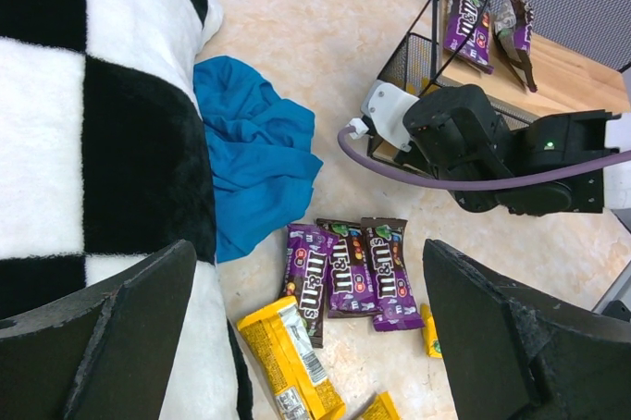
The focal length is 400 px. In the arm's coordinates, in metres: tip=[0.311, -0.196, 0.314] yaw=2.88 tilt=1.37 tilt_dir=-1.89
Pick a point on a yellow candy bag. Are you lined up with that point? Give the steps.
Yellow candy bag: pixel (273, 331)
Where the gripper would land if it went straight down: (230, 341)
Offset right in the picture ≈ 0.046 m
Offset up in the picture ≈ 0.018 m
Picture right, in the arm's axes = (cos(yaw), sin(yaw)) = (cos(2.88), sin(2.88)) = (-0.966, 0.259)
Picture up, in the arm's axes = (-sin(yaw), cos(yaw)) = (-0.259, -0.966)
Move = offset right · picture right + offset up · picture up = 0.046 · (-0.966, 0.259) + 0.018 · (-0.259, -0.966) = (-0.049, -0.005) m
New position = tip + move = (0.311, -0.196) + (-0.049, -0.005) = (0.262, -0.201) m
Length of the move = √((-0.049)² + (-0.005)²) = 0.049 m
Lined up (within 0.02 m)? 0.049 ≥ 0.02, so no
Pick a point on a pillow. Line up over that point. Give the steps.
Pillow: pixel (60, 174)
Where the gripper would land if it went straight down: (230, 341)
Offset right in the picture ≈ -0.125 m
Offset up in the picture ≈ 0.073 m
Picture right, in the arm's axes = (cos(yaw), sin(yaw)) = (cos(2.88), sin(2.88)) = (-0.966, 0.259)
Picture up, in the arm's axes = (-sin(yaw), cos(yaw)) = (-0.259, -0.966)
Move = offset right · picture right + offset up · picture up = -0.125 · (-0.966, 0.259) + 0.073 · (-0.259, -0.966) = (0.102, -0.103) m
New position = tip + move = (0.311, -0.196) + (0.102, -0.103) = (0.413, -0.299) m
Length of the move = √(0.102² + (-0.103)²) = 0.145 m
Lined up already (within 0.02 m)? 0.145 ≥ 0.02, so no
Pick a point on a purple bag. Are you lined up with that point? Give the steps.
Purple bag: pixel (398, 317)
Where the gripper would land if it went straight down: (230, 341)
Offset right in the picture ≈ 0.195 m
Offset up in the picture ≈ 0.044 m
Picture right, in the arm's axes = (cos(yaw), sin(yaw)) = (cos(2.88), sin(2.88)) = (-0.966, 0.259)
Picture up, in the arm's axes = (-sin(yaw), cos(yaw)) = (-0.259, -0.966)
Move = offset right · picture right + offset up · picture up = 0.195 · (-0.966, 0.259) + 0.044 · (-0.259, -0.966) = (-0.200, 0.008) m
New position = tip + move = (0.311, -0.196) + (-0.200, 0.008) = (0.111, -0.188) m
Length of the move = √((-0.200)² + 0.008²) = 0.200 m
Lined up (within 0.02 m)? 0.200 ≥ 0.02, so no
